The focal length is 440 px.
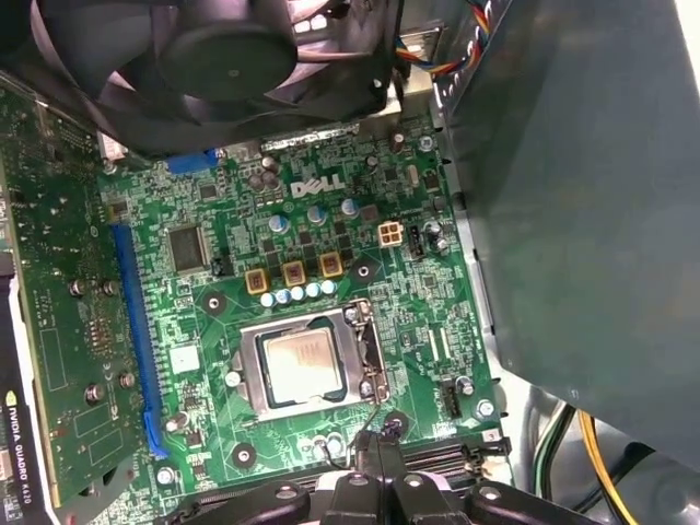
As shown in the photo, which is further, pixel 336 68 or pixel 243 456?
pixel 243 456

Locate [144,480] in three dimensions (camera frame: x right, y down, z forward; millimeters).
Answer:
(-99, 103, 208)

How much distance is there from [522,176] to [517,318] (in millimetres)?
65

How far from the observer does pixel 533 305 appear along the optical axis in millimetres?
163

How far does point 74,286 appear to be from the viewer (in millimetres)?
164

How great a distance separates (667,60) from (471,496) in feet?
0.314

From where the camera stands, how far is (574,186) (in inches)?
4.60

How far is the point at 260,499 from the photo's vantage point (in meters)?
0.094

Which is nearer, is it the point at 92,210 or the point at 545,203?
the point at 545,203

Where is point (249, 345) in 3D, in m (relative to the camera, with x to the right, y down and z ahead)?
(-0.047, 0.037, 0.209)

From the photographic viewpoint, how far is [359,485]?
0.339 ft

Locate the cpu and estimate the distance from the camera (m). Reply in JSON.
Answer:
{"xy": [301, 364], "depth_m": 0.205}

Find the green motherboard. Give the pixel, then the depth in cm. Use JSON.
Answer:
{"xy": [220, 296], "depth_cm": 21.3}

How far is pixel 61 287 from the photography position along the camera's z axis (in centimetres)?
15.9

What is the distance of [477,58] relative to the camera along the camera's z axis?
0.158 m

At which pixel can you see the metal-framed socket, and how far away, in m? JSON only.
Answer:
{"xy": [361, 366], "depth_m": 0.208}

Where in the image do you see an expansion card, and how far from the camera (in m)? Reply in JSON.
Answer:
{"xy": [49, 329], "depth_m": 0.149}

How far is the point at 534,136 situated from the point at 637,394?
0.079 m

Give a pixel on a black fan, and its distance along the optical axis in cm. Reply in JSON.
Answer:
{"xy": [220, 56], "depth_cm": 11.2}

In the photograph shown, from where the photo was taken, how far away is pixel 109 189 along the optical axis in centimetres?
21.6

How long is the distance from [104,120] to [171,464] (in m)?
0.160

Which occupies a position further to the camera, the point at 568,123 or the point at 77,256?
the point at 77,256
